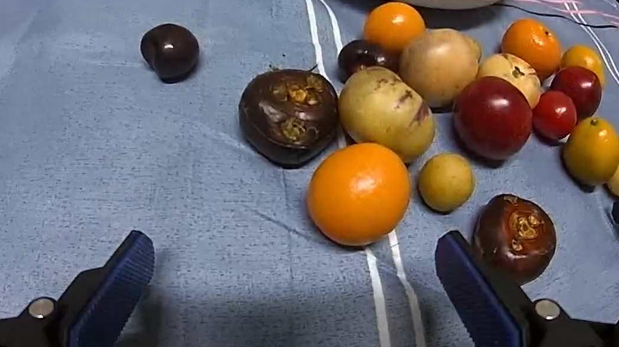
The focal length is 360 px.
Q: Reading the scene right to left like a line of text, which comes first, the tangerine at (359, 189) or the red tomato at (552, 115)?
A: the red tomato
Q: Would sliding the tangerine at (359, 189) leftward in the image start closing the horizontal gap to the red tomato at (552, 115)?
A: no
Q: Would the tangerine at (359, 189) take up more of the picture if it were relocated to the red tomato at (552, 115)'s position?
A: no
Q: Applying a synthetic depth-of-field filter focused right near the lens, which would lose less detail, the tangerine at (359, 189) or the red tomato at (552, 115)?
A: the tangerine
